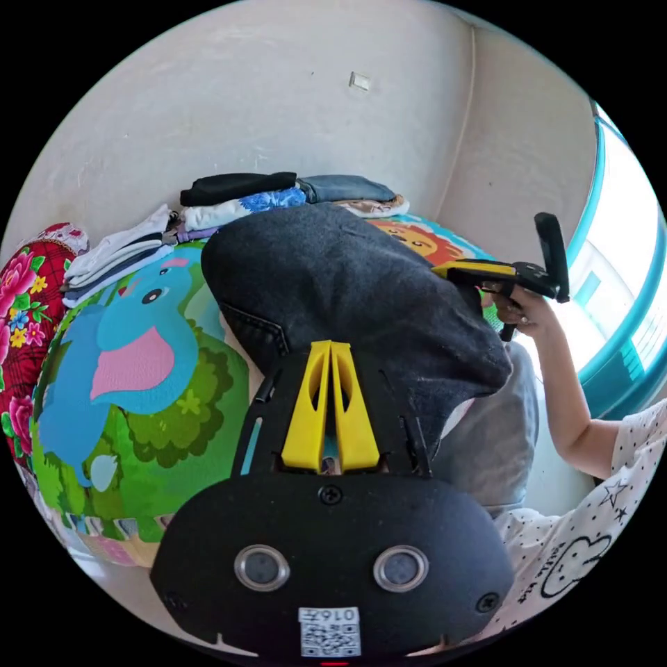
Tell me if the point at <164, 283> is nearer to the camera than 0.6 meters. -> yes
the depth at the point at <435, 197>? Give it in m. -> approximately 1.438 meters
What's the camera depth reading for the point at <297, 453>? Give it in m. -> approximately 0.062 meters
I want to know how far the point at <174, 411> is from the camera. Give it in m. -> approximately 0.190 meters
